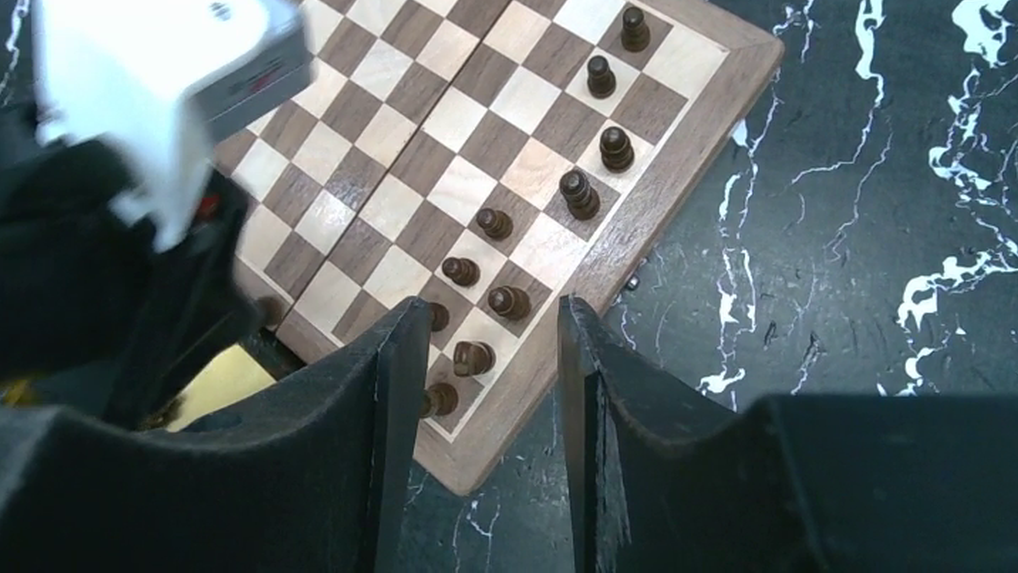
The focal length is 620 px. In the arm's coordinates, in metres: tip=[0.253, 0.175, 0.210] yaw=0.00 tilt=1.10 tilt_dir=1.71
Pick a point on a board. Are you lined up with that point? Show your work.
Board: at (513, 121)
Where the gripper would land if it went straight down: (598, 343)
Offset right in the picture ≈ -0.039 m
Offset up in the picture ≈ 0.120 m
Picture right, in the arm's axes = (cos(yaw), sin(yaw)) = (cos(0.00), sin(0.00)) = (1.000, 0.000)
Picture up, in the arm's axes = (-sin(yaw), cos(yaw)) = (0.000, 1.000)
Move = offset right × picture right + offset up × picture up = -0.039 × (1.000, 0.000) + 0.120 × (0.000, 1.000) = (-0.039, 0.120) m
Goal = tip + move = (0.253, 0.175) + (-0.039, 0.120) = (0.214, 0.295) m
Distance to move = √((-0.039)² + 0.120²) = 0.126 m
Lined up (within 0.02 m)? 0.126 ≥ 0.02, so no
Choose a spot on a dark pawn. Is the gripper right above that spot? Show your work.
Dark pawn: at (602, 81)
Where the gripper would land if it went straight down: (598, 343)
Offset right in the picture ≈ 0.012 m
Offset up in the picture ≈ 0.130 m
Picture right, in the arm's axes = (cos(yaw), sin(yaw)) = (cos(0.00), sin(0.00)) = (1.000, 0.000)
Picture up, in the arm's axes = (-sin(yaw), cos(yaw)) = (0.000, 1.000)
Move = offset right × picture right + offset up × picture up = 0.012 × (1.000, 0.000) + 0.130 × (0.000, 1.000) = (0.012, 0.130) m
Goal = tip + move = (0.253, 0.175) + (0.012, 0.130) = (0.265, 0.305) m
Distance to move = √(0.012² + 0.130²) = 0.131 m
Lined up (within 0.02 m)? 0.131 ≥ 0.02, so no
